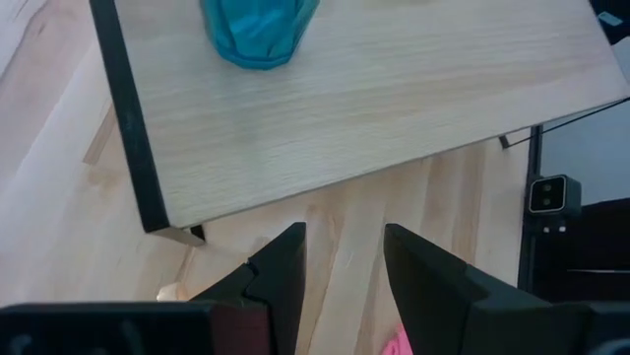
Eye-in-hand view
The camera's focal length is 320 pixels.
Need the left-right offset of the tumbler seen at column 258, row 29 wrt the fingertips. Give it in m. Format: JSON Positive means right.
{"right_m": -0.045}
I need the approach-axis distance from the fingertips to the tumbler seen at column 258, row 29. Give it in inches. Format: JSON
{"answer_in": 4.2}
